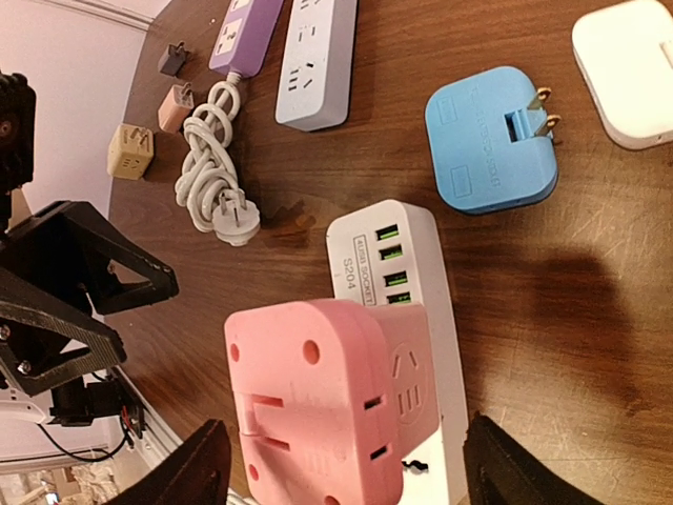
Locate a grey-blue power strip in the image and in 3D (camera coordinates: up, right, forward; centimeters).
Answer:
(315, 53), at (12.6, -1.6, 20.4)

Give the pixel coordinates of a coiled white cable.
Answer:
[210, 158]

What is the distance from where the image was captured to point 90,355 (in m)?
0.115

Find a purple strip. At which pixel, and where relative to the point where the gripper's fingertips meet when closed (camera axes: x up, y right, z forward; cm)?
(247, 26), offset (25.0, -8.4, 17.2)

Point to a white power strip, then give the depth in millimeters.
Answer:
[421,263], 156 millimeters

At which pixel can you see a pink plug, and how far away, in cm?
(315, 410), 8.1 cm

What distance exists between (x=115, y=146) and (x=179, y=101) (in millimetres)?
141

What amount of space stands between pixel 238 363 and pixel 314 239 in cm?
13.9

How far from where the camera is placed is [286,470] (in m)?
0.088

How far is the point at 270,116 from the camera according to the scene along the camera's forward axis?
27.3 centimetres

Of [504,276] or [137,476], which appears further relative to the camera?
[137,476]

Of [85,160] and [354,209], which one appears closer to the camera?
[354,209]

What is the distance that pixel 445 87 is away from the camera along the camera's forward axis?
16.0 cm

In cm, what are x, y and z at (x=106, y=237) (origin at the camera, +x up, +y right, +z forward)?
(0.6, -11.5, 14.9)

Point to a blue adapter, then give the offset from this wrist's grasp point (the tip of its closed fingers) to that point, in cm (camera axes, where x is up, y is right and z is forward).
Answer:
(492, 142), offset (10.2, 6.6, 5.2)

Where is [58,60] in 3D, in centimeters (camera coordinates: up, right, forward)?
(40.0, -59.8, 51.2)

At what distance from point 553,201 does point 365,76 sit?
0.141m

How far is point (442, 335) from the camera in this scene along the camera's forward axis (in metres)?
0.155

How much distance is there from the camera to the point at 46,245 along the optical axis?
0.142m

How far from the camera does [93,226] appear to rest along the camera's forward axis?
151 mm

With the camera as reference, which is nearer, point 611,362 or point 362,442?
point 362,442

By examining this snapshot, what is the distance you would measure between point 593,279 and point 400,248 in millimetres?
90

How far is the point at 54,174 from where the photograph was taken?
54.9cm
